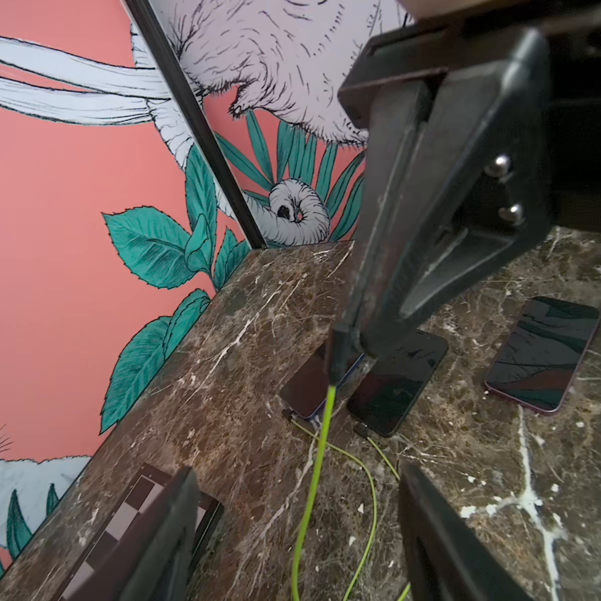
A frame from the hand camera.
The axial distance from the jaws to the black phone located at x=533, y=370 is 23.2 cm.
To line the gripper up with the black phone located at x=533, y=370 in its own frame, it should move 26.1 cm to the right and 15.3 cm down.
